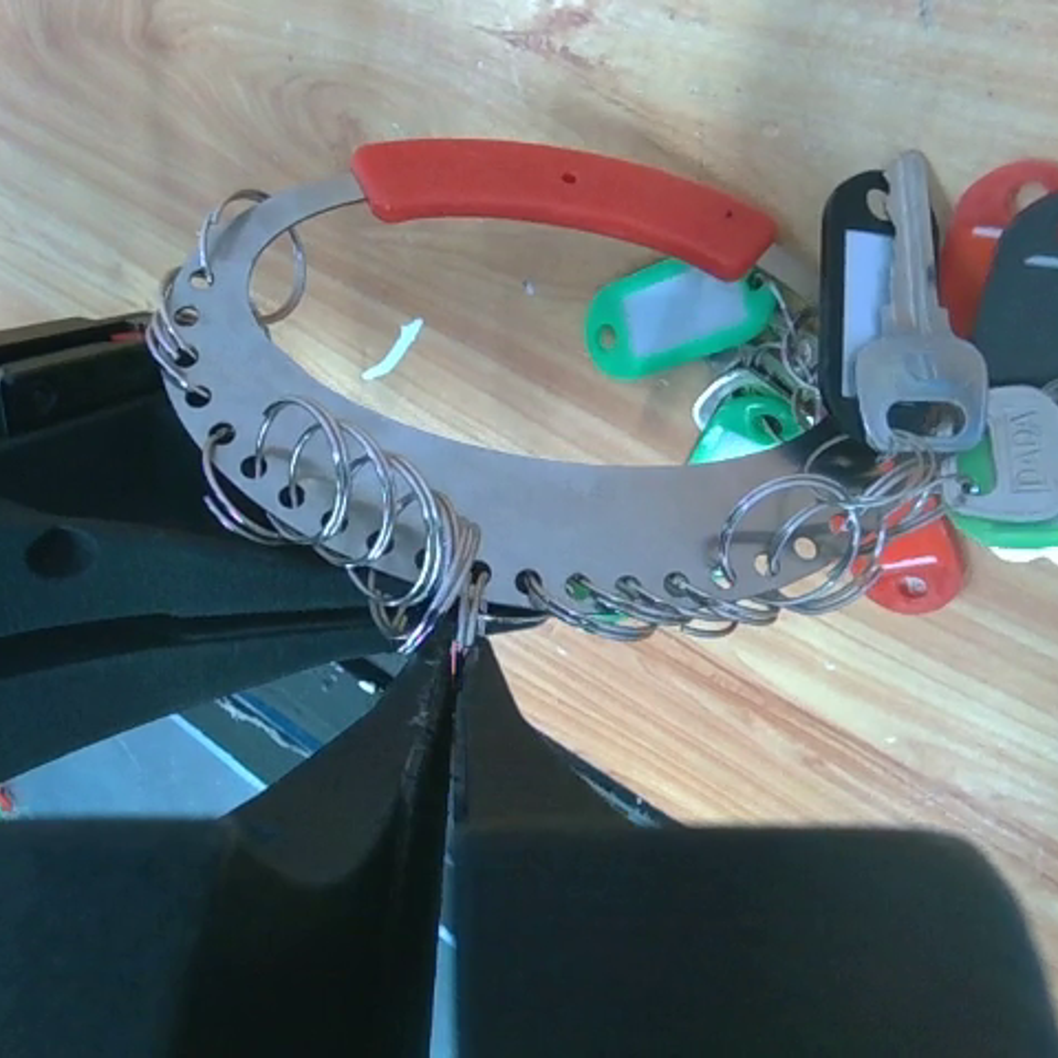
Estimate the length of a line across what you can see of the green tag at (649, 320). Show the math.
Real size ≈ 4.3 cm
Edge pixels: (585, 342), (767, 281)
Apparent size = √((767 - 585)² + (342 - 281)²) = 192 px
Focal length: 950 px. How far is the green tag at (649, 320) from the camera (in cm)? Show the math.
Depth = focal length · real size / apparent size = 950 · 4.3 / 192 = 21.3 cm
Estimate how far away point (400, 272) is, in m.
0.255
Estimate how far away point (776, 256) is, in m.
0.188
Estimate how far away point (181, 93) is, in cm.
27.3
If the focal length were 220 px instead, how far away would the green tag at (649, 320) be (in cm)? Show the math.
Depth = focal length · real size / apparent size = 220 · 4.3 / 192 = 4.9 cm
